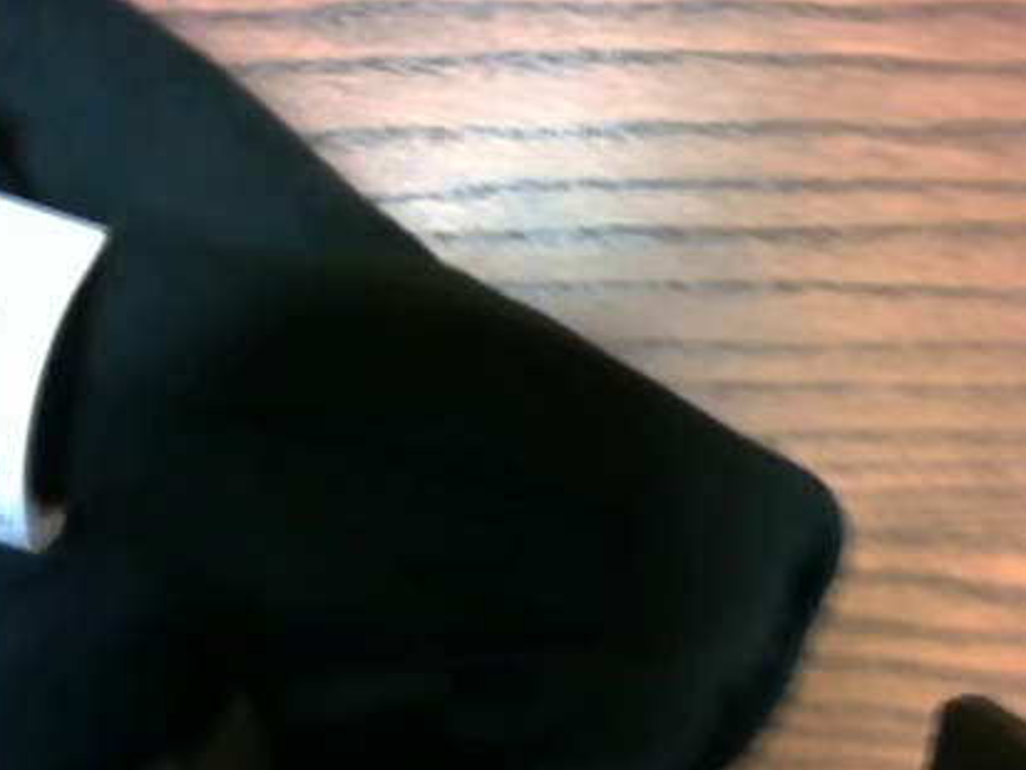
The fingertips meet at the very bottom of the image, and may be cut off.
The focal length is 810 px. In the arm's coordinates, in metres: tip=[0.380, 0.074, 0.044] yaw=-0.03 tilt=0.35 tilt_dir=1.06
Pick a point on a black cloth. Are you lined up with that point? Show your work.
Black cloth: pixel (423, 532)
Going straight down, the gripper lands at: (553, 613)
Gap right in the image ≈ -0.021 m
Gap up in the image ≈ 0.014 m
Image right, in the arm's axes = (cos(yaw), sin(yaw)) = (cos(-0.03), sin(-0.03)) = (1.000, -0.030)
Image up, in the arm's axes = (-sin(yaw), cos(yaw)) = (0.030, 1.000)
Move = gap right * image right + gap up * image up = -0.021 * (1.000, -0.030) + 0.014 * (0.030, 1.000) = (-0.021, 0.015) m
New position = tip + move = (0.380, 0.074) + (-0.021, 0.015) = (0.359, 0.089) m
Distance to move = sqrt((-0.021)^2 + 0.015^2) = 0.026 m
Lined up (within 0.02 m)? 0.026 >= 0.02, so no
